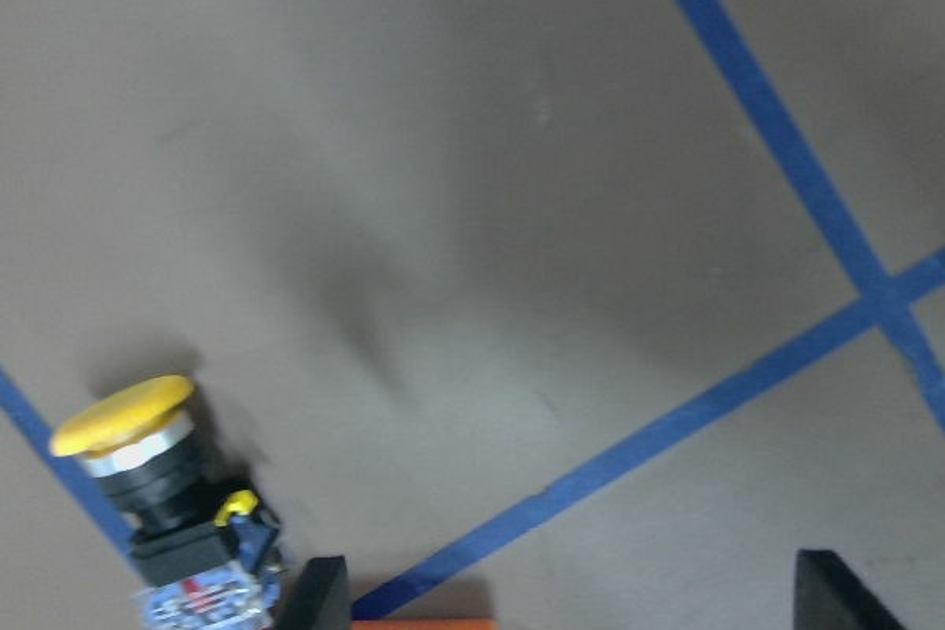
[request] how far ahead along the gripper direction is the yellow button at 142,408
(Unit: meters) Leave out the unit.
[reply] 0.041
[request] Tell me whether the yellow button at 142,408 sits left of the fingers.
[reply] Yes.
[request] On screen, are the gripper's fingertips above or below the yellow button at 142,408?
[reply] Below.
